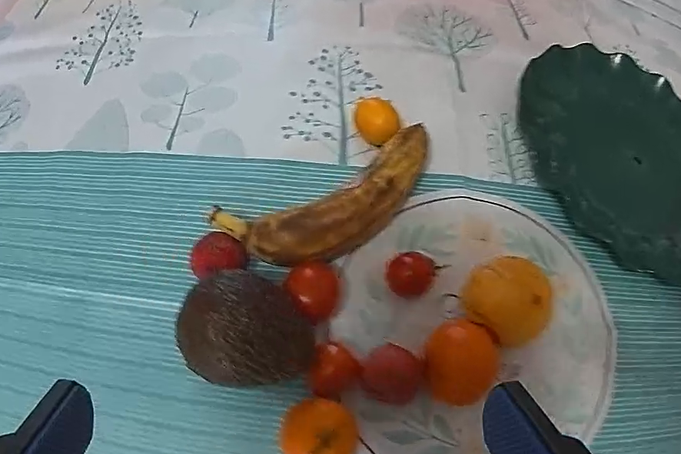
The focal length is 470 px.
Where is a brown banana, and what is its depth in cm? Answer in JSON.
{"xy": [325, 228], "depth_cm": 26.7}
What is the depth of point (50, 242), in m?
0.31
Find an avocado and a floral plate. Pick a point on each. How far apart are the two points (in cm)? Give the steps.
Avocado: at (240, 333), depth ≈ 21.9 cm
Floral plate: at (423, 448), depth ≈ 24.0 cm
Offset in the image plane ≈ 12.2 cm
Depth offset = 24.0 - 21.9 = 2.1 cm
Total distance = √(offset in the image plane² + depth offset²) = √(12.2² + 2.1²) = 12.4 cm
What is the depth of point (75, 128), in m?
0.35
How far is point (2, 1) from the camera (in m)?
0.47
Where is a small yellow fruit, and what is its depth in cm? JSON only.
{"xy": [509, 295], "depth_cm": 22.7}
